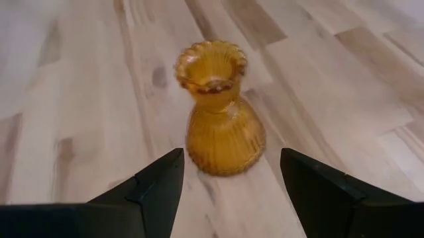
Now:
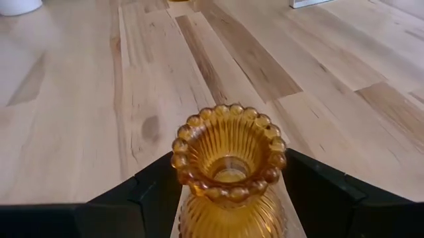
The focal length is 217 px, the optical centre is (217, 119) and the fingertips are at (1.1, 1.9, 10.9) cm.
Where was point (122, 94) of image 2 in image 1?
[132, 51]
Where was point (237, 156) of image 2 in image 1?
[219, 78]
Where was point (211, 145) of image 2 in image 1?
[201, 70]
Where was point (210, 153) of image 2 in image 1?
[201, 75]
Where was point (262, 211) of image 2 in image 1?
[242, 118]
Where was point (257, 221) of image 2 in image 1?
[239, 124]
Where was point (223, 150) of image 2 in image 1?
[210, 73]
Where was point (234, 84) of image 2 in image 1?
[227, 34]
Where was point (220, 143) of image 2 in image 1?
[208, 68]
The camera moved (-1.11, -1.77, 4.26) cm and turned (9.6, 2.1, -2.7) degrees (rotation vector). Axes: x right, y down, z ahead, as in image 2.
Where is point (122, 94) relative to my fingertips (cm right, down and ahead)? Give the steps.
Match in image 1: (132, 51)
Lens distortion: small
Without the rotation = (132, 51) rotated by (-9.6, -2.1, 2.7) degrees = (129, 85)
Disparity in y = 85 − 94 = -9 px, too small to triangulate
Estimated depth ≈ 23.5 cm
Right of the camera = (x − centre x) × depth ÷ focal length = (122 − 217) × 23.5 ÷ 217 = -10.3 cm
Down from the camera = (y − centre y) × depth ÷ focal length = (94 − 119) × 23.5 ÷ 217 = -2.7 cm
From the fingertips = (right, down, depth) − fingertips = (-10.3, -2.7, 23.5) − (1.1, 1.9, 10.9) = (-11.4, -4.6, 12.6) cm
Between the fingers? no
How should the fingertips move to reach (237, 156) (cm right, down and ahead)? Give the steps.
Match in image 1: (219, 78)
Lens distortion: small
Without the rotation = (219, 78) rotated by (-9.6, -2.1, 2.7) degrees = (212, 115)
Disparity in y = 115 − 156 = -41 px
Pixels from centre = 115 − 119 = -4 px
Depth = (focal length × move down − pixels from centre × move ahead) ÷ disparity = (217 × (-1.77) − (-4) × 4.26) ÷ (-41) = (-384.09 − (-17.04)) ÷ (-41) = -367.05 ÷ (-41) = 9.0 cm
Right of the camera = (x − centre x) × depth ÷ focal length = (237 − 217) × 9.0 ÷ 217 = 0.8 cm
Down from the camera = (y − centre y) × depth ÷ focal length = (156 − 119) × 9.0 ÷ 217 = 1.5 cm
From the fingertips = (right, down, depth) − fingertips = (0.8, 1.5, 9.0) − (1.1, 1.9, 10.9) = (-0.3, -0.4, -1.9) cm
Between the fingers? yes
